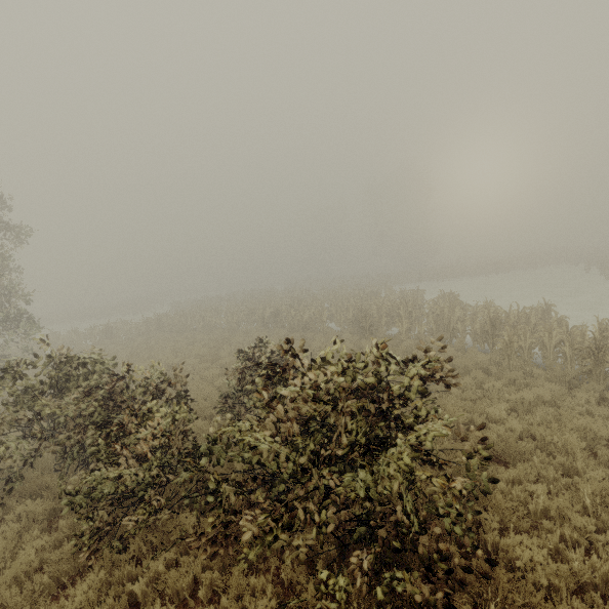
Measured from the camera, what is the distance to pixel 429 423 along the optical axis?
4.70 m

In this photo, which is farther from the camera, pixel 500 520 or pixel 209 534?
pixel 500 520

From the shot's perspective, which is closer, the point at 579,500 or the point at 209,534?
the point at 209,534

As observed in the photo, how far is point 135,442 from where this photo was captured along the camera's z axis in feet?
20.2

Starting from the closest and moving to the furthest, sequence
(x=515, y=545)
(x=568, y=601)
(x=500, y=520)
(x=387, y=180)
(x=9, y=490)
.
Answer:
(x=568, y=601), (x=515, y=545), (x=500, y=520), (x=9, y=490), (x=387, y=180)

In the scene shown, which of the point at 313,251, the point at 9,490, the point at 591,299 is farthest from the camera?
the point at 313,251

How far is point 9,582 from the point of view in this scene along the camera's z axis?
5.17 meters

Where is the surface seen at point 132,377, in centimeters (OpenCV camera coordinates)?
(-414, 176, 776)

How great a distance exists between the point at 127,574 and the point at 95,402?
11.8 ft

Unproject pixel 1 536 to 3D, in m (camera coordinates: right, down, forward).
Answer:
(-5.88, 4.49, 6.18)

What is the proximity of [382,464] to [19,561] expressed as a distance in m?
6.37

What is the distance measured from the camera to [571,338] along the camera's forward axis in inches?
472

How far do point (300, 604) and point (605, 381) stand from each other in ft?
33.0

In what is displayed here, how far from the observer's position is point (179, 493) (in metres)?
6.98

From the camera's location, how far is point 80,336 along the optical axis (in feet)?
93.5

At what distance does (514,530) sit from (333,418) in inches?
166

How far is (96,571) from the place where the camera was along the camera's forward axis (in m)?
5.06

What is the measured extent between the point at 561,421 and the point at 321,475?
21.7 feet

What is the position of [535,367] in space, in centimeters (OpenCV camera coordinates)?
(743, 203, 1081)

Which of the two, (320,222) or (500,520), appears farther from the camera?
(320,222)

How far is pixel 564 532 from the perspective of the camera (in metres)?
5.29
